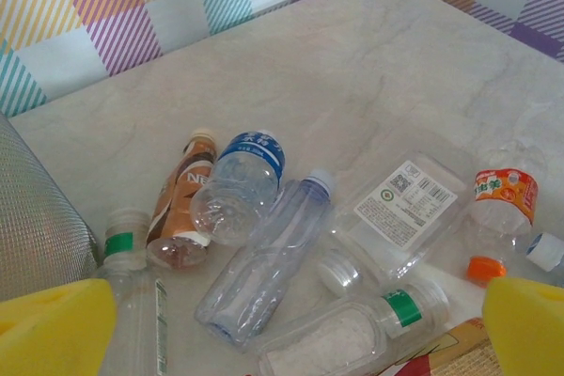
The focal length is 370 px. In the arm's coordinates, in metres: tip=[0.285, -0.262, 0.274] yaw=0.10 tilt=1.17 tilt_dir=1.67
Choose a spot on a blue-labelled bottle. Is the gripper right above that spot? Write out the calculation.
Blue-labelled bottle: pixel (246, 172)
Spot straight below the gripper: below the picture
Offset right in the picture ≈ -0.045 m
Offset up in the picture ≈ 0.184 m
Picture right, in the arm's axes = (cos(yaw), sin(yaw)) = (cos(0.10), sin(0.10)) = (0.995, 0.100)
Picture up, in the arm's axes = (-sin(yaw), cos(yaw)) = (-0.100, 0.995)
Move = offset right × picture right + offset up × picture up = -0.045 × (0.995, 0.100) + 0.184 × (-0.100, 0.995) = (-0.063, 0.179) m
New position = tip + move = (0.285, -0.262) + (-0.063, 0.179) = (0.222, -0.083) m
Distance to move = √((-0.063)² + 0.179²) = 0.190 m
Lined up (within 0.02 m)? 0.190 ≥ 0.02, so no
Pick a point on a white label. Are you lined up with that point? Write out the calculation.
White label: pixel (404, 205)
Spot straight below the gripper: below the picture
Offset right in the picture ≈ 0.103 m
Offset up in the picture ≈ 0.159 m
Picture right, in the arm's axes = (cos(yaw), sin(yaw)) = (cos(0.10), sin(0.10)) = (0.995, 0.100)
Picture up, in the arm's axes = (-sin(yaw), cos(yaw)) = (-0.100, 0.995)
Move = offset right × picture right + offset up × picture up = 0.103 × (0.995, 0.100) + 0.159 × (-0.100, 0.995) = (0.087, 0.169) m
New position = tip + move = (0.285, -0.262) + (0.087, 0.169) = (0.372, -0.093) m
Distance to move = √(0.087² + 0.169²) = 0.190 m
Lined up (within 0.02 m)? 0.190 ≥ 0.02, so no
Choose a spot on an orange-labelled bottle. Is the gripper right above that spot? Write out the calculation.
Orange-labelled bottle: pixel (503, 195)
Spot straight below the gripper: below the picture
Offset right in the picture ≈ 0.196 m
Offset up in the picture ≈ 0.165 m
Picture right, in the arm's axes = (cos(yaw), sin(yaw)) = (cos(0.10), sin(0.10)) = (0.995, 0.100)
Picture up, in the arm's axes = (-sin(yaw), cos(yaw)) = (-0.100, 0.995)
Move = offset right × picture right + offset up × picture up = 0.196 × (0.995, 0.100) + 0.165 × (-0.100, 0.995) = (0.179, 0.184) m
New position = tip + move = (0.285, -0.262) + (0.179, 0.184) = (0.464, -0.078) m
Distance to move = √(0.179² + 0.184²) = 0.257 m
Lined up (within 0.02 m)? 0.257 ≥ 0.02, so no
